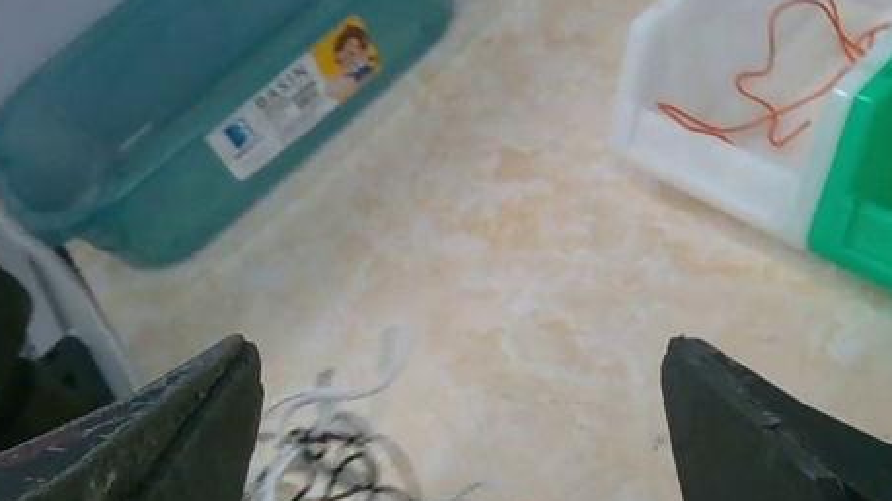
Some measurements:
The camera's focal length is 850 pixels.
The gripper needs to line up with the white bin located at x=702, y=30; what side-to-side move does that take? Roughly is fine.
113 mm to the right.

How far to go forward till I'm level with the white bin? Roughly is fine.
271 mm.

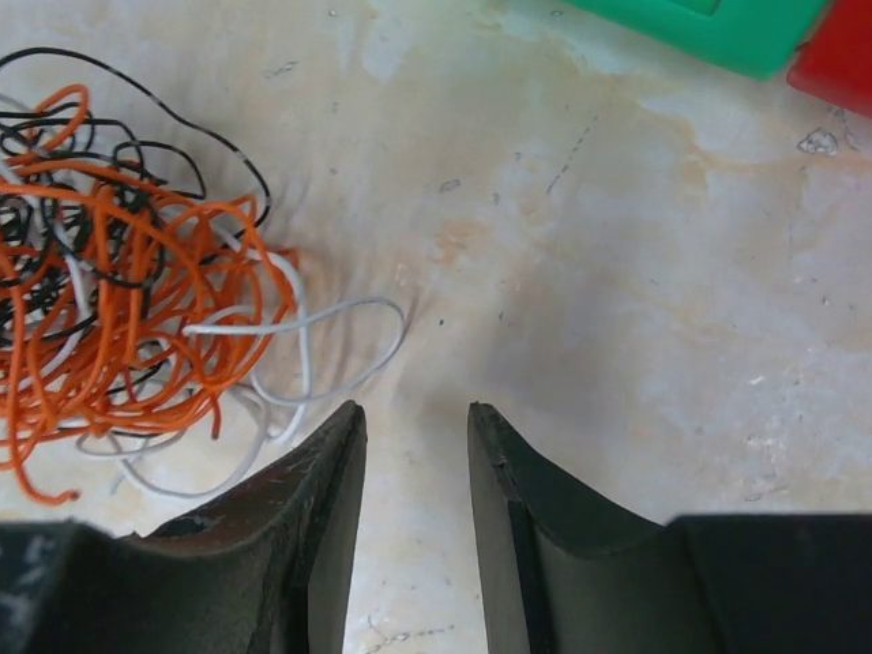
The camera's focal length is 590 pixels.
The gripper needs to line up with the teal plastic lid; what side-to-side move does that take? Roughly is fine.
59 mm to the right.

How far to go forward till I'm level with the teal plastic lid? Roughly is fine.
26 mm.

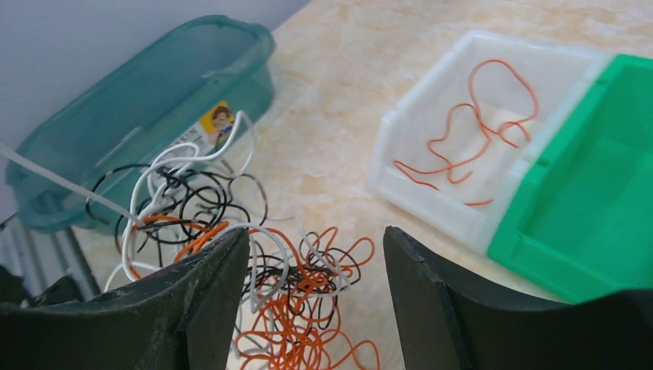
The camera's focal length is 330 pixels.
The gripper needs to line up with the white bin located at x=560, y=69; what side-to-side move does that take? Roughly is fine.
204 mm to the right.

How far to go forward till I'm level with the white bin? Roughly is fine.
177 mm.

